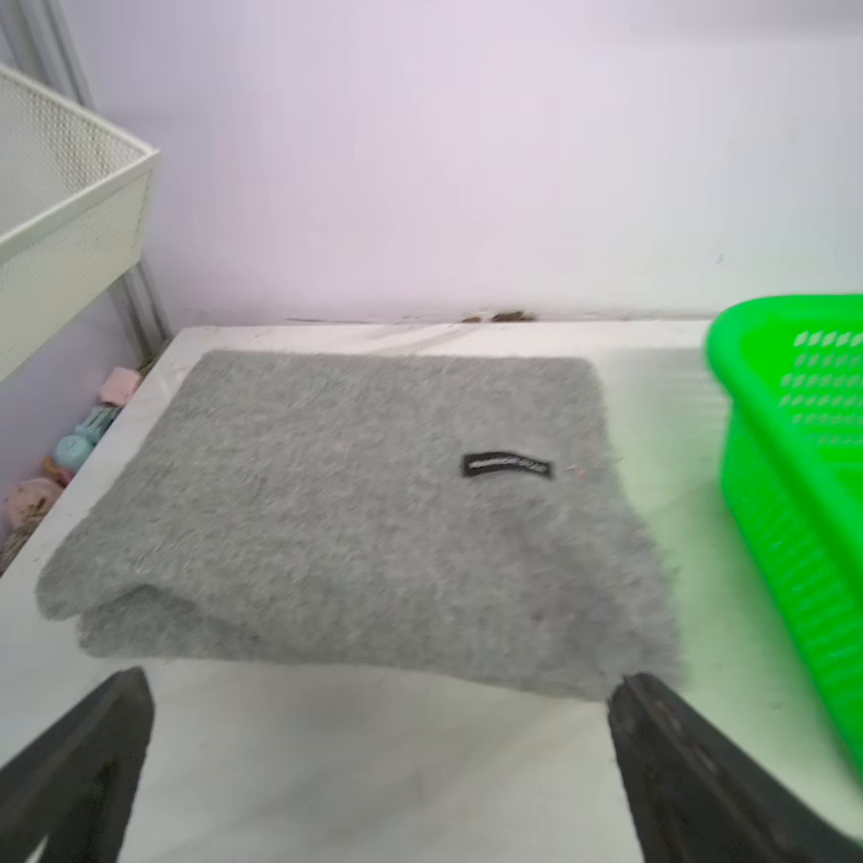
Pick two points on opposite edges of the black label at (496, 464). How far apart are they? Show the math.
Real size ~ 5.5 cm
Edges: (462, 463), (551, 466)
Size in the image = sqrt((551 - 462)**2 + (466 - 463)**2) = 89 px
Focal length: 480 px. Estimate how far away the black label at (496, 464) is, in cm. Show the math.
Distance = focal length * real size / size in the image = 480 * 5.5 / 89 = 29.7 cm
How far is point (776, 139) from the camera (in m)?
0.37
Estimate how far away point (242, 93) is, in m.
0.40
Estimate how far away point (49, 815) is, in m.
0.07
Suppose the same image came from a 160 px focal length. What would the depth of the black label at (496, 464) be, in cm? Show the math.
Distance = focal length * real size / size in the image = 160 * 5.5 / 89 = 9.9 cm
